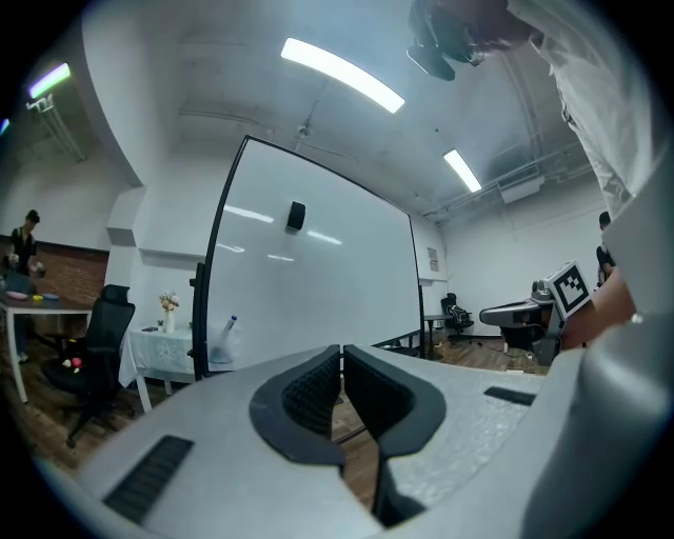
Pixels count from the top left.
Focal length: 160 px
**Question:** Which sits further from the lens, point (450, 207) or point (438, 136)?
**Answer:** point (450, 207)

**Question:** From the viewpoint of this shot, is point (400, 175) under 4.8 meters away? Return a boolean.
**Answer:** true

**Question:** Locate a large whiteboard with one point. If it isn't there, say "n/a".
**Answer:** (315, 283)

